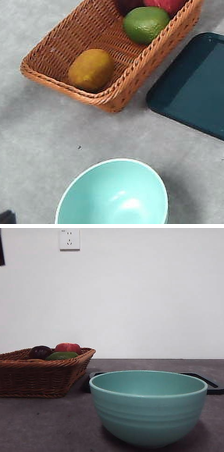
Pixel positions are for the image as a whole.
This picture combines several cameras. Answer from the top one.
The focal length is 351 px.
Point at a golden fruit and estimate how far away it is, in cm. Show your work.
Pixel: (92, 68)
Opposite edges: (75, 59), (109, 81)
Size in the image = sqrt((109 - 75)^2 + (81 - 59)^2) = 40 px
True size ≈ 5.8 cm
Distance = focal length * true size / size in the image = 351 * 5.8 / 40 = 50.9 cm
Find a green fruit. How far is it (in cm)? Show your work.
Pixel: (146, 23)
Opposite edges: (129, 38), (159, 7)
Size in the image = sqrt((159 - 129)^2 + (38 - 7)^2) = 43 px
True size ≈ 6.3 cm
Distance = focal length * true size / size in the image = 351 * 6.3 / 43 = 51.4 cm
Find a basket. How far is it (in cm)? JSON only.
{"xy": [115, 36], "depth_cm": 59.3}
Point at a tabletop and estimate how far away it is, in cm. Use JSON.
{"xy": [6, 129], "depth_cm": 54.8}
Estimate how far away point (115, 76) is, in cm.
53.2
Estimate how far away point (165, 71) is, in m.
0.53
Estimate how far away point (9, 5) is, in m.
0.78
